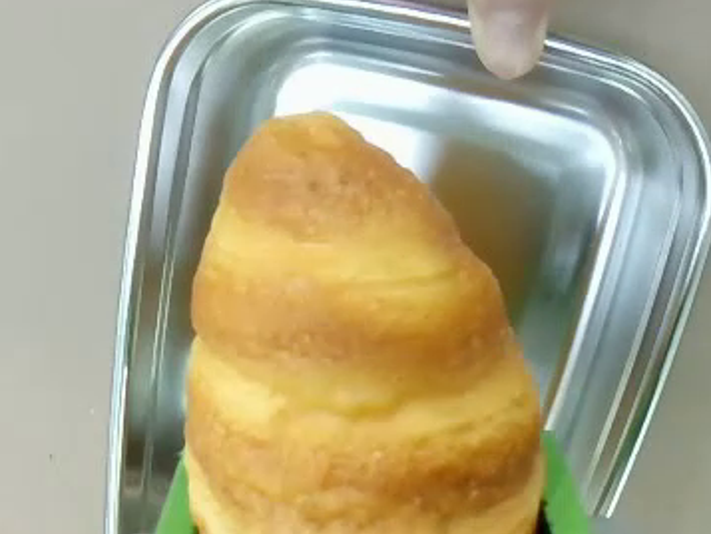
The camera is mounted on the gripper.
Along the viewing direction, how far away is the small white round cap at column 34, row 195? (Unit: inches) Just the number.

not visible

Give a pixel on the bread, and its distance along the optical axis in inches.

column 359, row 405, 3.7 inches

